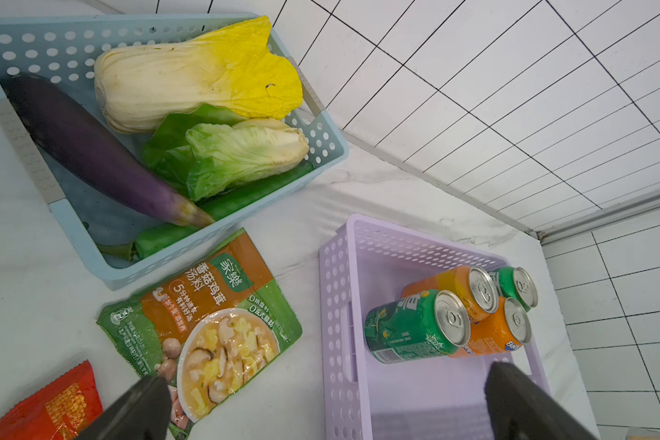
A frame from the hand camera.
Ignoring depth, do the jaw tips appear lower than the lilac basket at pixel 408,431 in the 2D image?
no
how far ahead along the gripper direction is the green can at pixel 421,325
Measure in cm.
18 centimetres
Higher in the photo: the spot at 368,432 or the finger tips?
the finger tips
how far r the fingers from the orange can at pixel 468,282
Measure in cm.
34 centimetres
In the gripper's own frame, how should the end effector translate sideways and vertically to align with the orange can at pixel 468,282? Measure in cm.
right: 19 centimetres, down: 16 centimetres
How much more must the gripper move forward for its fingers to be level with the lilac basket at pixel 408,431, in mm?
169 millimetres
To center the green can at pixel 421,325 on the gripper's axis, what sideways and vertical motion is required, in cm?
right: 11 centimetres, down: 16 centimetres
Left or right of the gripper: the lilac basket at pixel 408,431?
right
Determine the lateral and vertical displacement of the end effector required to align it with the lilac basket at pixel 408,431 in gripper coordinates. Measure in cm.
right: 12 centimetres, down: 32 centimetres
